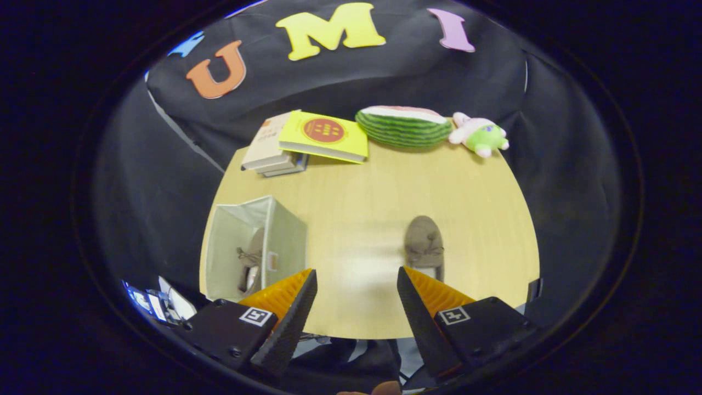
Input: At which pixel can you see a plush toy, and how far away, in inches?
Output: (480, 135), 16 inches
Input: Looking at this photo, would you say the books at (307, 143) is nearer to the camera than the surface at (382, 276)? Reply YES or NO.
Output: NO
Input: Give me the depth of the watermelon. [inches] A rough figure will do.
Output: 17 inches
